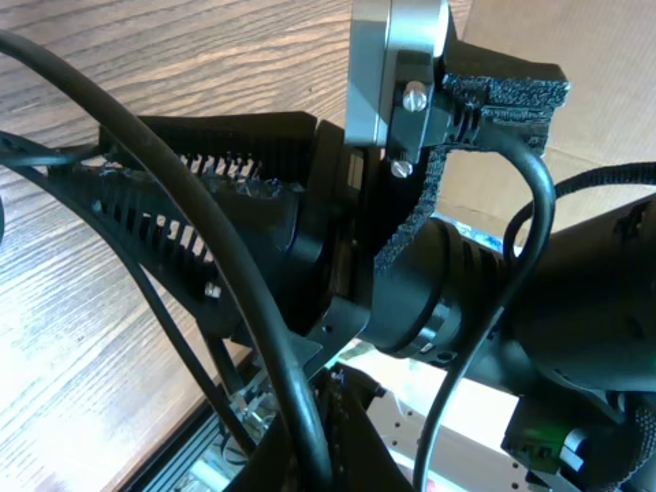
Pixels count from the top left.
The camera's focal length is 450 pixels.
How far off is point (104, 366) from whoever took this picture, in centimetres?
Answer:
32.7 cm
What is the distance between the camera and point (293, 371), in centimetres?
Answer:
6.6 cm
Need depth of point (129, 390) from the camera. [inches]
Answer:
14.3 in
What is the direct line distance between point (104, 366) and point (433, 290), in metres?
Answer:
0.274 m
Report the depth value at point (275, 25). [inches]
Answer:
13.0 in
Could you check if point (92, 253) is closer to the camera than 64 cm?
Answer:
Yes
